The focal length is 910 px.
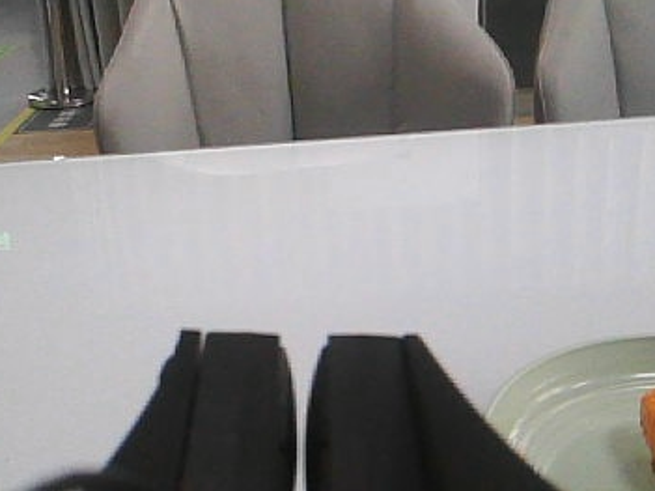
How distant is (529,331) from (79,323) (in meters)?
0.268

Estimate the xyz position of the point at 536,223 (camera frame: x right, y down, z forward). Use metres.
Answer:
(0.150, -0.016, 0.663)

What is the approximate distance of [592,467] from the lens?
397 millimetres

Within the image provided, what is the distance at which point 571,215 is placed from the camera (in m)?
0.673

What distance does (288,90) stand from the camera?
1.126m

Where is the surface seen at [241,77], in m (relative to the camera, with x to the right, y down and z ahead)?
(-0.104, -0.203, 1.095)

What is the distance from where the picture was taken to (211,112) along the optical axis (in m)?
1.081

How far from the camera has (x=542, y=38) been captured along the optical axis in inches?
42.65

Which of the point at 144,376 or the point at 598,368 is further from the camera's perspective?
the point at 144,376

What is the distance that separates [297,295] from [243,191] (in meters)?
0.198

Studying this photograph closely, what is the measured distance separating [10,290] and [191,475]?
0.557 metres

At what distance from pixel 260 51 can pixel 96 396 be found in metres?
0.694

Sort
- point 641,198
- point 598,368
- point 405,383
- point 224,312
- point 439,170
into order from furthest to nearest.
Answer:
point 439,170, point 641,198, point 224,312, point 598,368, point 405,383

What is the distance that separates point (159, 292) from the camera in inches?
23.47

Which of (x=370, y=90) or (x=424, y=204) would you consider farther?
(x=370, y=90)

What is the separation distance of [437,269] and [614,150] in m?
0.283

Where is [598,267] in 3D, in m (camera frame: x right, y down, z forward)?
(0.172, 0.014, 0.592)

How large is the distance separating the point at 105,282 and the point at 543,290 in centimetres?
28.4

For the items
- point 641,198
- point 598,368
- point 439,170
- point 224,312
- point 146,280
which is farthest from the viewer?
point 439,170

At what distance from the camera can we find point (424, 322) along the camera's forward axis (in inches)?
21.32

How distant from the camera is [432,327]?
1.752 feet

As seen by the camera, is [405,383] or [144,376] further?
[144,376]

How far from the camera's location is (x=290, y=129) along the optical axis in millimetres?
1133
